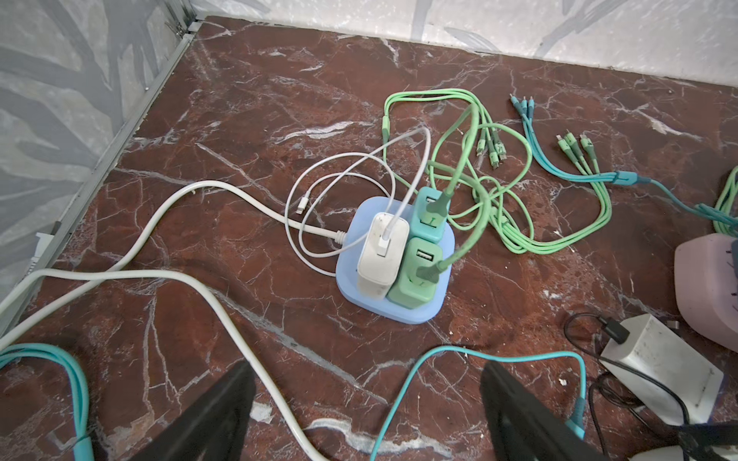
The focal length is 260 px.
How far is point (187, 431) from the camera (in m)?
0.064
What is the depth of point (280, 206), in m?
0.282
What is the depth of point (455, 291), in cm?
25.4
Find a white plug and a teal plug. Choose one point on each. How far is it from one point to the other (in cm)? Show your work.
White plug: at (380, 258), depth ≈ 16.8 cm
Teal plug: at (426, 219), depth ≈ 19.0 cm
Gap in the image plane ≈ 4.2 cm
Depth gap = 19.0 - 16.8 = 2.2 cm
Distance = √(gap in the image plane² + depth gap²) = √(4.2² + 2.2²) = 4.7 cm
